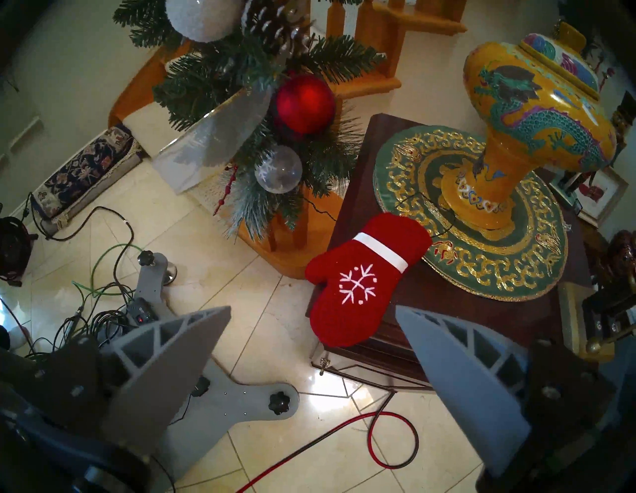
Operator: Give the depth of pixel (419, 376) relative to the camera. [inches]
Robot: about 13.7 in
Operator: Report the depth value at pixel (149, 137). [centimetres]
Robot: about 112.3 cm
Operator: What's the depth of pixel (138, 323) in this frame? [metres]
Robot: about 0.707 m
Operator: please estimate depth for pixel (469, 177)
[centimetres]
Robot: about 24.3 cm
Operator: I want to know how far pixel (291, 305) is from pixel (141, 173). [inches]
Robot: about 43.5 in
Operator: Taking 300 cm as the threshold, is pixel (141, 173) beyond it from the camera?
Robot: no
